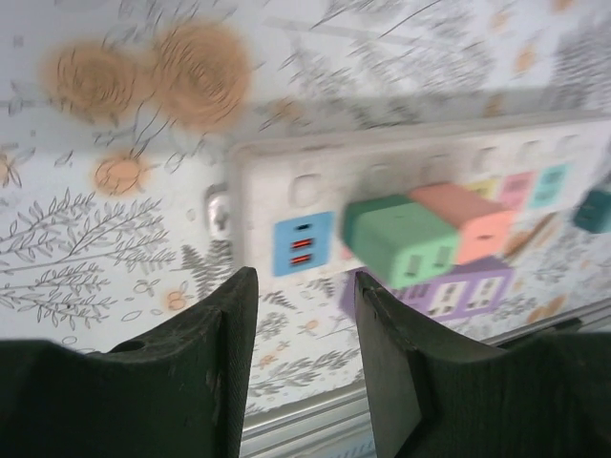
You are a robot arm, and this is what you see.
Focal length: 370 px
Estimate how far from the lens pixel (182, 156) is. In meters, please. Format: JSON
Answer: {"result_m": 0.177}
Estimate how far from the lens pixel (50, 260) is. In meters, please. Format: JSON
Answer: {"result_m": 0.172}
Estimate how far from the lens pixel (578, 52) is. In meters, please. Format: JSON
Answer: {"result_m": 0.269}
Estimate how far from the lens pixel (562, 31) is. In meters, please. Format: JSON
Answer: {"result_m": 0.252}
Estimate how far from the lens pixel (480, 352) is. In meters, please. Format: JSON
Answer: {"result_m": 0.066}
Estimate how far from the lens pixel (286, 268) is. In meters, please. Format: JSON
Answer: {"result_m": 0.199}
